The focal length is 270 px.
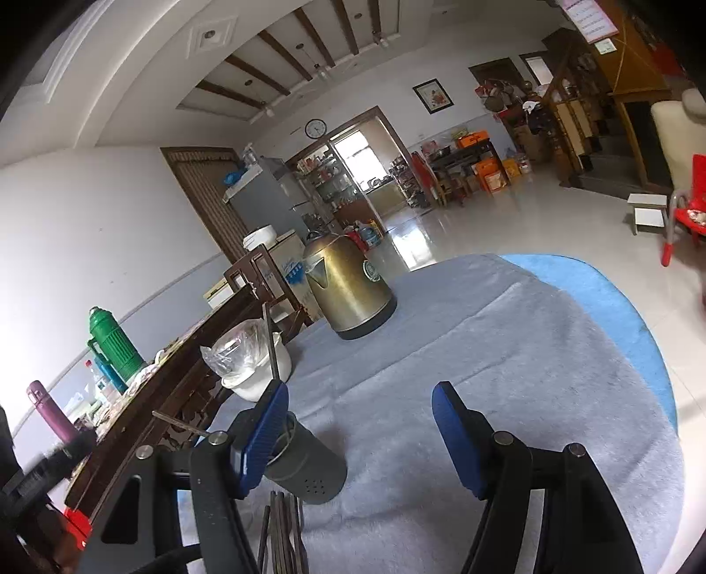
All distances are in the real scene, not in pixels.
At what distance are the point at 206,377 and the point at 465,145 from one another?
4.11 metres

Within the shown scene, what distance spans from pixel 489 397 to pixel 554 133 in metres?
3.21

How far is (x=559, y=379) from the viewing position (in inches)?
9.01

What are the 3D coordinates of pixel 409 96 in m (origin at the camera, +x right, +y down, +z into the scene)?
(0.882, -3.625, 3.468)

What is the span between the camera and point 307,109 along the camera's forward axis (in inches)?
145.68

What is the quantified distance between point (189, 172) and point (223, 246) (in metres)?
1.06

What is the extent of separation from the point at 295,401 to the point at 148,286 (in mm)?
1807

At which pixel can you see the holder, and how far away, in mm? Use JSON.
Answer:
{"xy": [309, 468], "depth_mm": 251}

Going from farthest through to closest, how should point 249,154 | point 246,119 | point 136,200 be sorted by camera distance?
point 246,119, point 249,154, point 136,200

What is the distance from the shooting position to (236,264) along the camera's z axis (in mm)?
1701

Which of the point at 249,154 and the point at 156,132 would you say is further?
the point at 249,154

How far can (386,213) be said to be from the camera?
4835 millimetres

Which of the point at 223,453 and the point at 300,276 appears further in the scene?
the point at 300,276

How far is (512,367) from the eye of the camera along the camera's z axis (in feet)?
0.94

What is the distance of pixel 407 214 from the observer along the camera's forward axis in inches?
185.14

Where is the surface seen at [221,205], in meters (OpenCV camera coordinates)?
(-1.597, -1.250, 2.745)

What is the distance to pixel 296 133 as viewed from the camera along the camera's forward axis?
394.2 cm

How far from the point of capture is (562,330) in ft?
0.88
